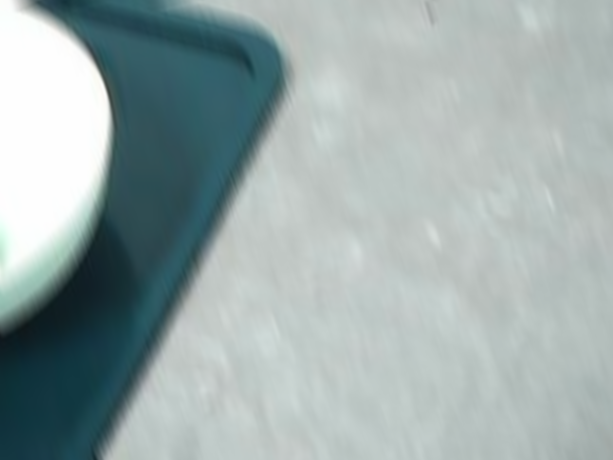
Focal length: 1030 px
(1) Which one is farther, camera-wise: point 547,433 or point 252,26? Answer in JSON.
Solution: {"estimate": "point 252,26"}
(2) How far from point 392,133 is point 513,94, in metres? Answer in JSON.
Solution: {"estimate_m": 0.051}
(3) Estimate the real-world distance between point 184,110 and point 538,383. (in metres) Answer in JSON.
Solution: {"estimate_m": 0.165}
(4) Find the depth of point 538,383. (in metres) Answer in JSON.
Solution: {"estimate_m": 0.340}
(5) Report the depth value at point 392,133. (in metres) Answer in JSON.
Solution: {"estimate_m": 0.400}
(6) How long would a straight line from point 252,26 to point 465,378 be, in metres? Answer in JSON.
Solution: {"estimate_m": 0.168}
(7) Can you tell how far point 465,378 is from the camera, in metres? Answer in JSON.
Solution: {"estimate_m": 0.340}
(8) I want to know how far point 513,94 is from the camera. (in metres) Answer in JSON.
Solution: {"estimate_m": 0.414}
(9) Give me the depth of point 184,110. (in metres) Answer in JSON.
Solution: {"estimate_m": 0.400}
